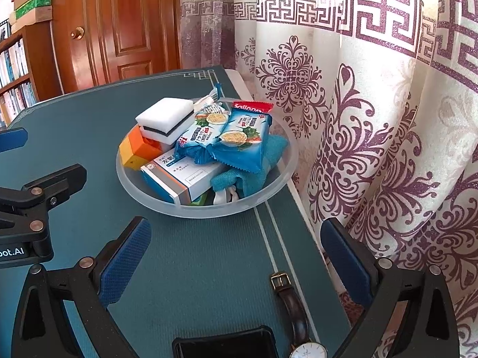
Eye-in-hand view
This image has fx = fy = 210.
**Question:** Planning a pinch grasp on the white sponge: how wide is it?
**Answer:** Roughly 0.058 m.

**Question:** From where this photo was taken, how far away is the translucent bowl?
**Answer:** The depth is 0.206 m.

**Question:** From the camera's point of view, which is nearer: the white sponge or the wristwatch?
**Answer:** Going with the wristwatch.

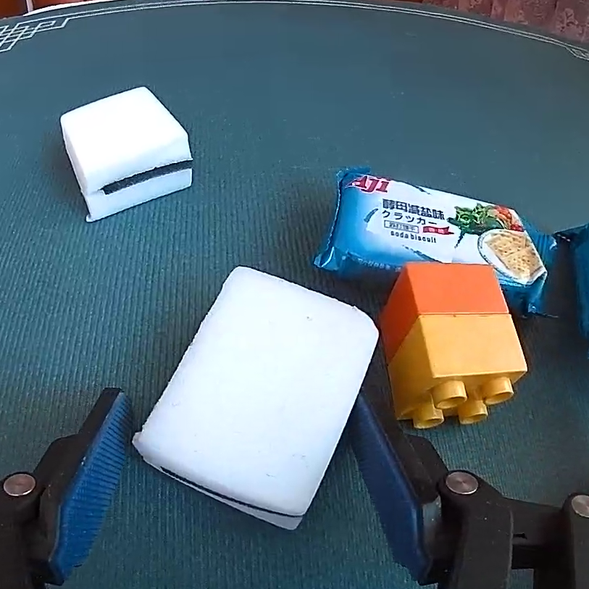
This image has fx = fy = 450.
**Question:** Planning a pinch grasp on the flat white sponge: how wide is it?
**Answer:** Roughly 0.044 m.

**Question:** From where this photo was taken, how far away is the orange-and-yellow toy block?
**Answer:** The depth is 0.110 m.

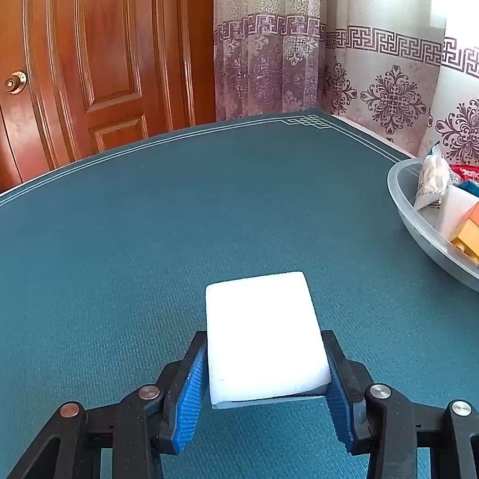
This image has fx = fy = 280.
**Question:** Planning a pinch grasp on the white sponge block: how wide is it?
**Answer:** Roughly 0.045 m.

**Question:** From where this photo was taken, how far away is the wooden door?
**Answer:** The depth is 0.546 m.

